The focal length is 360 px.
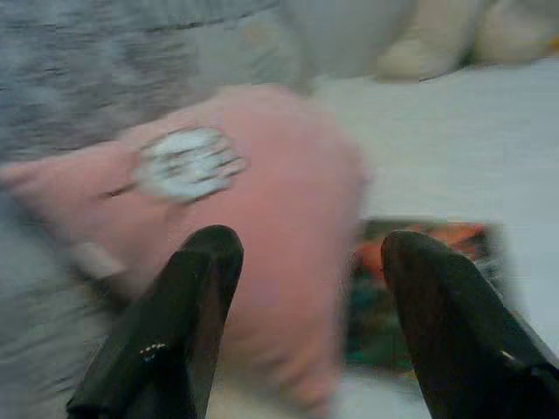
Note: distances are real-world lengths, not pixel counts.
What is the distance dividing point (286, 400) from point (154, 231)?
0.16 meters

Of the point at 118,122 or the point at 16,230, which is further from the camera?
the point at 118,122

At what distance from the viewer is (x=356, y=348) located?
0.30 m

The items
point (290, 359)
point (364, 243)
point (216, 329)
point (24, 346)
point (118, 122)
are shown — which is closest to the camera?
point (216, 329)

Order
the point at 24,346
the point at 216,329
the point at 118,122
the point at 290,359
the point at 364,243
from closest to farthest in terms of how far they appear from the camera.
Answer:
the point at 216,329 < the point at 24,346 < the point at 290,359 < the point at 118,122 < the point at 364,243

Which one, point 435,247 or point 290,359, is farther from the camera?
point 290,359

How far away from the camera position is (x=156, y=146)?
27.8 centimetres

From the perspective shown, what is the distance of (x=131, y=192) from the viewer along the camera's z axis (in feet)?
0.81

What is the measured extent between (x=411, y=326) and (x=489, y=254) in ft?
1.11

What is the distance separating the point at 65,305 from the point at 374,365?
0.23 metres

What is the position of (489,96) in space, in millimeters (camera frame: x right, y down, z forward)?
(500, -275, 848)

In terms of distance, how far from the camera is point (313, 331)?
258 millimetres

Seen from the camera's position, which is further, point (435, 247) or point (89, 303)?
point (89, 303)

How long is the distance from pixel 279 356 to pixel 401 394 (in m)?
0.10

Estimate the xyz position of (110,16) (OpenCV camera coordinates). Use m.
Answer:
(-0.178, -0.203, 0.368)

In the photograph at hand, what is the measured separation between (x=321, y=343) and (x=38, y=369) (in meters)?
0.18

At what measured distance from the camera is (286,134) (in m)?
0.35

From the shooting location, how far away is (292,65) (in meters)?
0.94

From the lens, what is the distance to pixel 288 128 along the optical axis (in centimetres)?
35.5

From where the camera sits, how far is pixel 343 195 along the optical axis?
351 millimetres

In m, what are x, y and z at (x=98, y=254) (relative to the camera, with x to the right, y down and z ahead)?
(-0.125, 0.030, 0.242)

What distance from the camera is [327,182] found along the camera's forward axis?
0.33 meters

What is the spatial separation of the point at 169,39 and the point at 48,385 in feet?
1.33
